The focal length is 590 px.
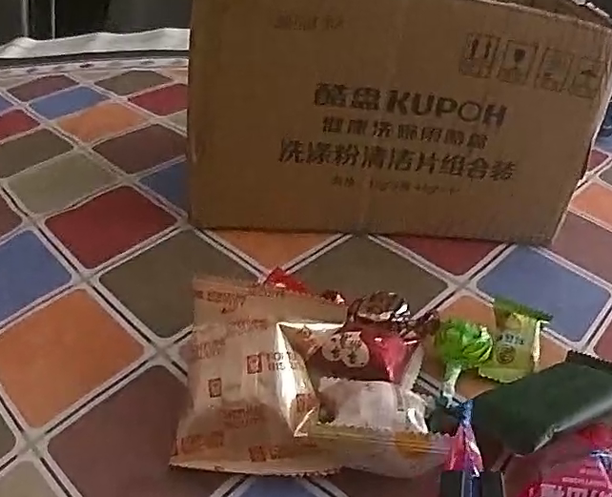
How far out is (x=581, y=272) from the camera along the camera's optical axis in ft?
1.100

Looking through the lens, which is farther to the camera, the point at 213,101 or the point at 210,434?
the point at 213,101

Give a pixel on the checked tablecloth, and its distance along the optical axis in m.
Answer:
[1, 340], 0.266 m

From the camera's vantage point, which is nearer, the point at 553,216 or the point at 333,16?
the point at 333,16

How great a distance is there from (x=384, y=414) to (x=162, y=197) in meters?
0.238

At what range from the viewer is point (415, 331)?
26.4 cm

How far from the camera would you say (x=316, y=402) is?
22.4cm

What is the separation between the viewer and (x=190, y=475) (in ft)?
0.691

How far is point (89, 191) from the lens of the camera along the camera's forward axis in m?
0.383

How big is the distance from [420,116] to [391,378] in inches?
5.54

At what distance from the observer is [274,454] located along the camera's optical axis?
0.210 m

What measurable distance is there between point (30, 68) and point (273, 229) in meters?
0.472

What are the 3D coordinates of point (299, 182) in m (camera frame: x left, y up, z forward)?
(0.004, 0.036, 0.326)

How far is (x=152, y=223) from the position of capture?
0.350 meters

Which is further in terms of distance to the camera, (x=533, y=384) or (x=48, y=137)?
(x=48, y=137)

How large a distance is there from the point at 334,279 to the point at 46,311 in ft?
0.511

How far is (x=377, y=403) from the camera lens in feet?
0.645

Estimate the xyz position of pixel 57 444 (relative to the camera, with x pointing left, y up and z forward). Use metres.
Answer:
(0.107, -0.074, 0.219)
